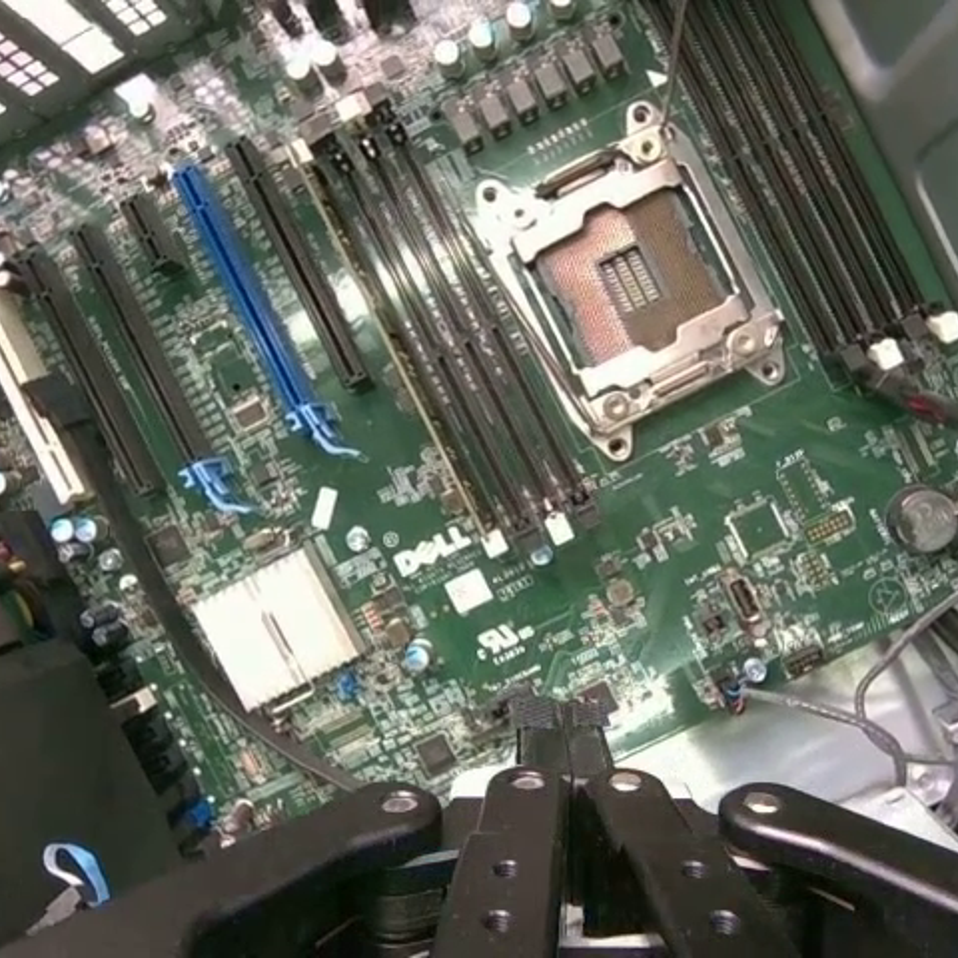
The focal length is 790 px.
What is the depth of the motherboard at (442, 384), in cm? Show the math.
Real size ≈ 30.9 cm
Edges: (70, 571), (880, 166)
Size in the image = sqrt((880 - 70)^2 + (571 - 166)^2) = 906 px
Depth = focal length * real size / size in the image = 790 * 30.9 / 906 = 26.9 cm
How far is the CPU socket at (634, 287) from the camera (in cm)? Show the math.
Real size ≈ 8.4 cm
Edges: (572, 163), (688, 393)
Size in the image = sqrt((688 - 572)^2 + (393 - 163)^2) = 258 px
Depth = focal length * real size / size in the image = 790 * 8.4 / 258 = 25.7 cm
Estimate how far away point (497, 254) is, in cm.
26.2
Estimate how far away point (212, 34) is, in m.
0.27
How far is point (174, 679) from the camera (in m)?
0.28
